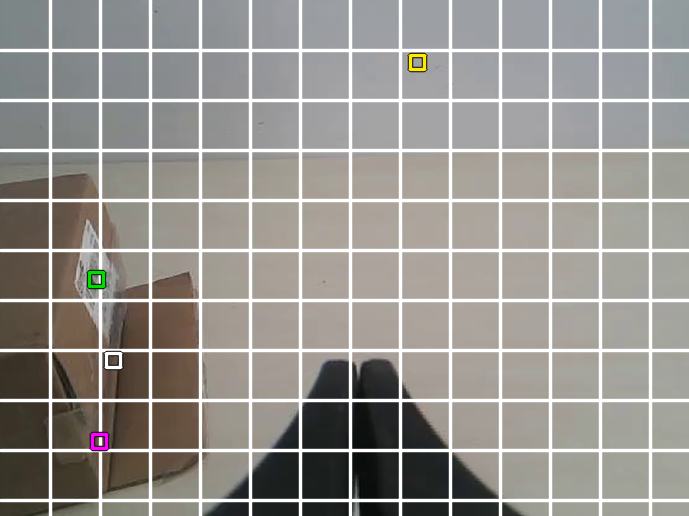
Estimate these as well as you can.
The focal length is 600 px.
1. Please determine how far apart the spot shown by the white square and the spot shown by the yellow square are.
They're about 43.0cm apart.
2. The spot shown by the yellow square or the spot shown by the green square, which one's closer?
Looks like the spot shown by the green square.
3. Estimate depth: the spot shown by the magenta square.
31.8cm or so.
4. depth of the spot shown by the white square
36.5cm or so.
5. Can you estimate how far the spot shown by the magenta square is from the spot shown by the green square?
Best guess: 9.6cm.
